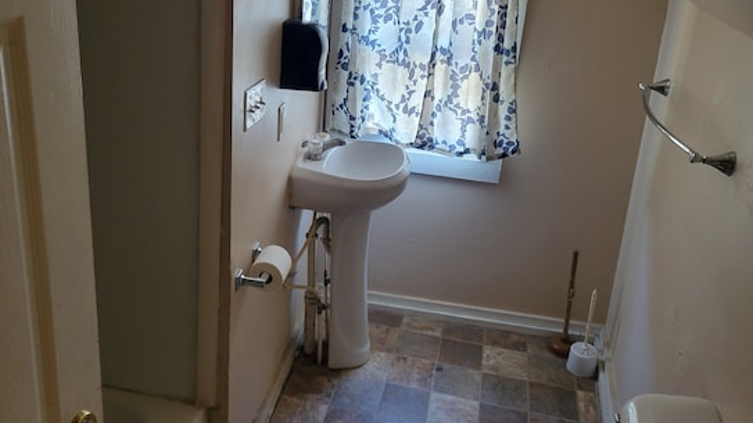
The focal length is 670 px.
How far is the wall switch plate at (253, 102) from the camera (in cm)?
192.7
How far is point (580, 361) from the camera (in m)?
2.771
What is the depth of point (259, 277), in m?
1.991
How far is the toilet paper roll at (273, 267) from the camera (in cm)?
202.0
